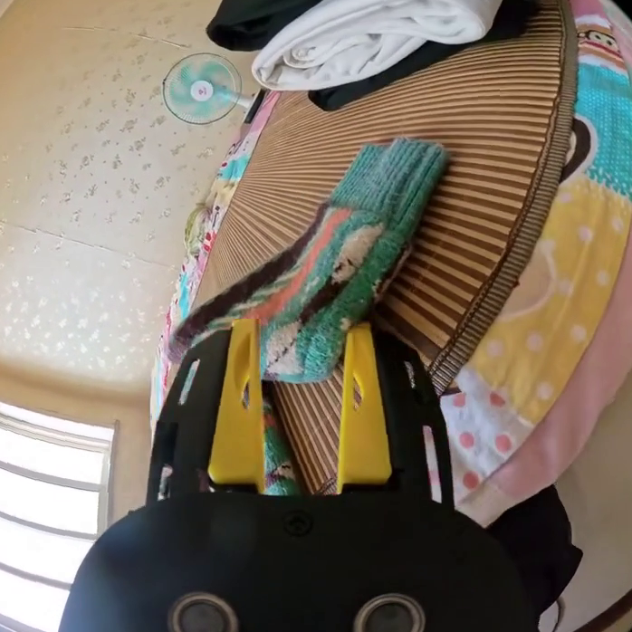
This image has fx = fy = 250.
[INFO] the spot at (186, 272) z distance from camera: 131 cm
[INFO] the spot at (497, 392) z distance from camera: 10 cm
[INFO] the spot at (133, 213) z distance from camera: 124 cm
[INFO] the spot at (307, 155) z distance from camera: 36 cm
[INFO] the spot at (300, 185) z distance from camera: 35 cm
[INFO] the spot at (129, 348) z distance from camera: 163 cm
